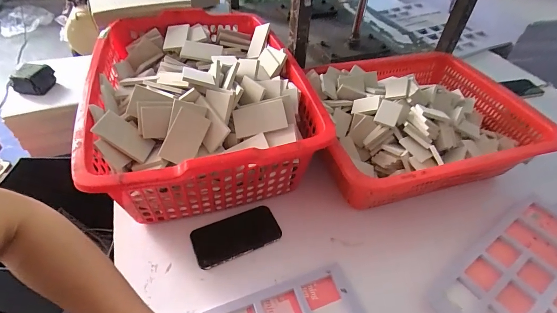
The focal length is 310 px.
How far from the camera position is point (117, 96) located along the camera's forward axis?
59.7 centimetres

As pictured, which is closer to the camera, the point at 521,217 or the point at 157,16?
the point at 521,217

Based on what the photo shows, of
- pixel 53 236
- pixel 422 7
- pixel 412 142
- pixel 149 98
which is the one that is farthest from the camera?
pixel 422 7

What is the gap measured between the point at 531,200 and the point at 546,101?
439 millimetres

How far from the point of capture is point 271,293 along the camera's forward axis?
1.567ft

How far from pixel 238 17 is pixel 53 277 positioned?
2.328 ft

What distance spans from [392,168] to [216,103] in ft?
1.102

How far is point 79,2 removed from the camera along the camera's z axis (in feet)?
6.199

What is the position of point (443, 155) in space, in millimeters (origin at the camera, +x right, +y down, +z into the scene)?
(319, -3, 606)

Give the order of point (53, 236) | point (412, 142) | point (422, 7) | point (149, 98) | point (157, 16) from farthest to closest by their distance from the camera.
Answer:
1. point (422, 7)
2. point (157, 16)
3. point (412, 142)
4. point (149, 98)
5. point (53, 236)

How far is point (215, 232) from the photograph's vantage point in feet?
1.762

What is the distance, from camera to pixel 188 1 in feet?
2.519

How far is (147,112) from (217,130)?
11.6 cm

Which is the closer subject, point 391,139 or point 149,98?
point 149,98

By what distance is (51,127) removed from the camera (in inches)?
52.99

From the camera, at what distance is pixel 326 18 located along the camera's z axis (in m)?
1.080

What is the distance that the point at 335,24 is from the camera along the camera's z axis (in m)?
1.086

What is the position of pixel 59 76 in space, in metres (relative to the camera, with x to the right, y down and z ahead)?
(-1.034, -0.380, 1.428)

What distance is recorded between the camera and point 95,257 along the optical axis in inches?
13.75

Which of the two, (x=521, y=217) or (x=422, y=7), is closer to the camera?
(x=521, y=217)

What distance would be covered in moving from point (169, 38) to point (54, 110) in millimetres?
941

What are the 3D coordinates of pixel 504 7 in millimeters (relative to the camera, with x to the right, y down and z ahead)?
(923, -611, 1262)

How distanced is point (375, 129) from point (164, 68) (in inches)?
17.00
